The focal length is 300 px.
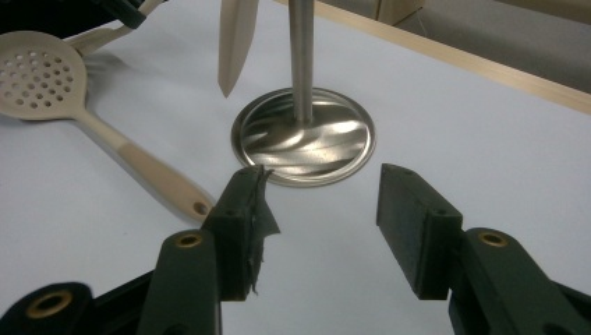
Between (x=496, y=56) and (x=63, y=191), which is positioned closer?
(x=63, y=191)

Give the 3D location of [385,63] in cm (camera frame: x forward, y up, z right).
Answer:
(39.4, 13.6, 11.8)

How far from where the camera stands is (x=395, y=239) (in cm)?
8.9

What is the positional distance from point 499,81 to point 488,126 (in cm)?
13.0

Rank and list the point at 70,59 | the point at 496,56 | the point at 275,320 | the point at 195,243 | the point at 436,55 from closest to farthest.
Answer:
the point at 195,243
the point at 275,320
the point at 70,59
the point at 436,55
the point at 496,56

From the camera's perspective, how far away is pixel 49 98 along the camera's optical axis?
32.5 cm

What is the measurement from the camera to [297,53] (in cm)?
24.1

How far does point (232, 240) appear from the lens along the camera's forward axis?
0.239ft

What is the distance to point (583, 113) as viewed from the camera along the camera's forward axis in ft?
1.073

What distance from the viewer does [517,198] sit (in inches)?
10.13

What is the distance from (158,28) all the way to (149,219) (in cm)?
34.2

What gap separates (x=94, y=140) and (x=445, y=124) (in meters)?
0.363

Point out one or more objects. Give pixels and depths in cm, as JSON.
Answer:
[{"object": "skimmer", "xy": [42, 77], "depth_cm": 32.9}]

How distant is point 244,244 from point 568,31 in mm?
2508

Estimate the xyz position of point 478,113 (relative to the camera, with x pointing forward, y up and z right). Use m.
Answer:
(0.329, 0.059, 0.200)

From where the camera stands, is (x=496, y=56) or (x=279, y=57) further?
(x=496, y=56)

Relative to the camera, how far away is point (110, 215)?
251mm

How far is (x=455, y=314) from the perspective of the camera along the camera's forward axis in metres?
0.069
